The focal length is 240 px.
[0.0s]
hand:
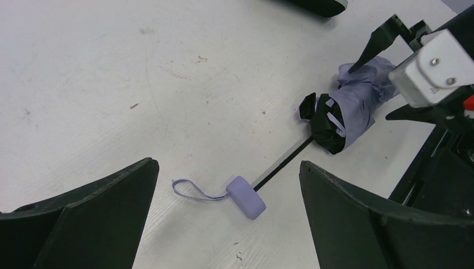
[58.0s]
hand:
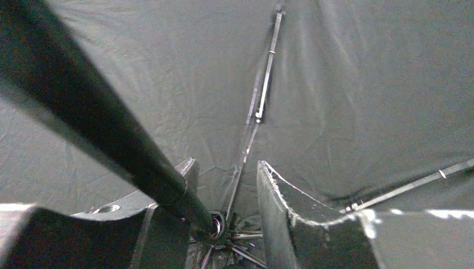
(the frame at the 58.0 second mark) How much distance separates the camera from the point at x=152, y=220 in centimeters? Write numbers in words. seven centimetres
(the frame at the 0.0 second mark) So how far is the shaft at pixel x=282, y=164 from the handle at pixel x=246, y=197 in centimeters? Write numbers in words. eight centimetres
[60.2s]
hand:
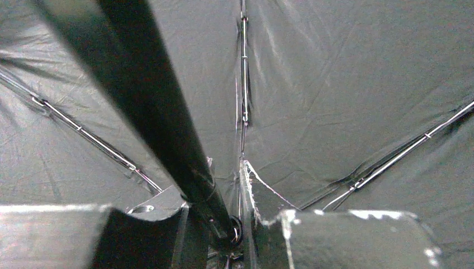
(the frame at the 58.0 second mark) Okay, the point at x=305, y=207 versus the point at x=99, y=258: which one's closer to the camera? the point at x=99, y=258
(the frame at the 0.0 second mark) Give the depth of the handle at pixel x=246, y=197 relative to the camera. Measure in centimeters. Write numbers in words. thirty-one centimetres
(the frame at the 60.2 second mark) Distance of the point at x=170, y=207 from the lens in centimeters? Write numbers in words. eight centimetres
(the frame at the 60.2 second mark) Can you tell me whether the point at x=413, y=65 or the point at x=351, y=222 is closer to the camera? the point at x=351, y=222
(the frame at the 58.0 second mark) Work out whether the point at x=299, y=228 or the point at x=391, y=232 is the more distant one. the point at x=299, y=228
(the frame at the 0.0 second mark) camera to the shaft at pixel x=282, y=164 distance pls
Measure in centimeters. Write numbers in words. thirty-five centimetres
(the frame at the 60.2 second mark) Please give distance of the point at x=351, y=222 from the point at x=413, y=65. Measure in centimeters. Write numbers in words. thirty-eight centimetres
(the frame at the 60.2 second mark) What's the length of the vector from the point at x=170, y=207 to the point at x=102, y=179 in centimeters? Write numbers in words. thirty centimetres
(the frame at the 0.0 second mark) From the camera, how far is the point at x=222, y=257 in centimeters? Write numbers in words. twenty-nine centimetres
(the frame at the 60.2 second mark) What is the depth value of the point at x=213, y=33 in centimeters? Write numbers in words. thirty-eight centimetres
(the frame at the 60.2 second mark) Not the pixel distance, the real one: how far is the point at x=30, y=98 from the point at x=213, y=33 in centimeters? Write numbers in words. thirty centimetres
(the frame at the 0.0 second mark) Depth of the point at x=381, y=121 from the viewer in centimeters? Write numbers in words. forty-one centimetres
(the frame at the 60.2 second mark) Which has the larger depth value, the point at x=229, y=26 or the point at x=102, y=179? the point at x=229, y=26
